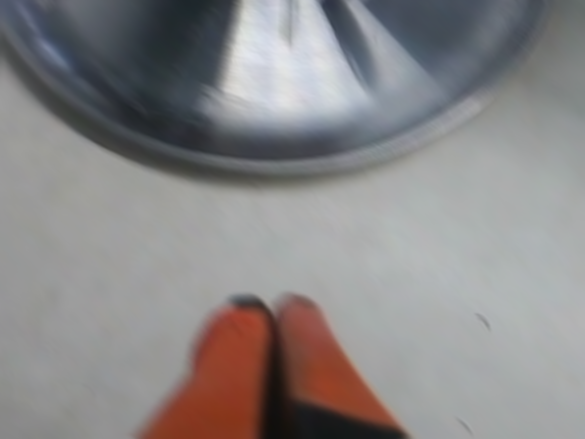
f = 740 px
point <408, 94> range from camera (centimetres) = 30.7
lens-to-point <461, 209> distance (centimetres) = 30.2
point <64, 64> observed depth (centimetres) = 29.0
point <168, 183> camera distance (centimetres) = 29.3
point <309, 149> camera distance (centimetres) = 29.5
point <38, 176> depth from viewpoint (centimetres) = 28.8
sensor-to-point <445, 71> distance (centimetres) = 31.2
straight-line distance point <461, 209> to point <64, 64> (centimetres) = 17.0
